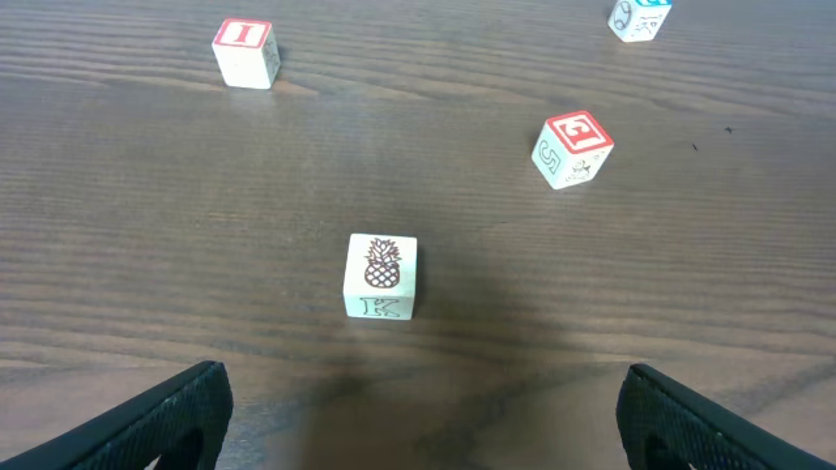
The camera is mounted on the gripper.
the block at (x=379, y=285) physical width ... 3.0 cm
